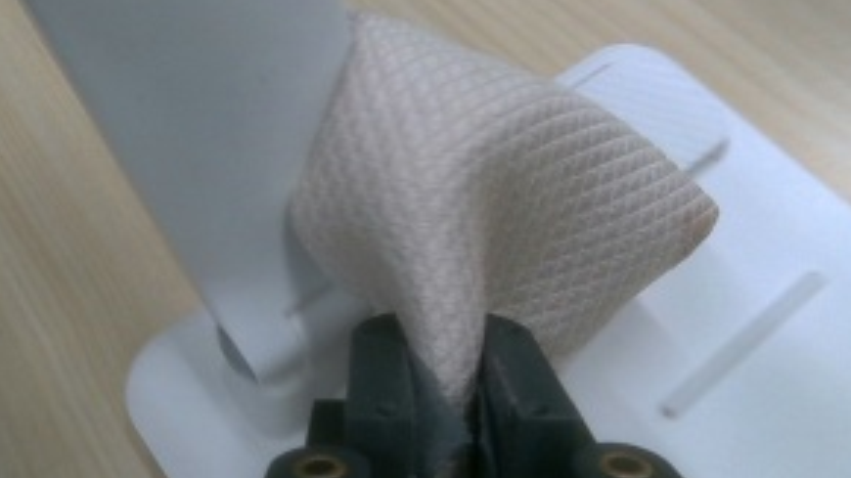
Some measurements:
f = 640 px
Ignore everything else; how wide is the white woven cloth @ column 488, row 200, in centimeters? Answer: approximately 4.2 cm
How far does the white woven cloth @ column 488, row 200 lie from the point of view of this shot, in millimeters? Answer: approximately 89 mm
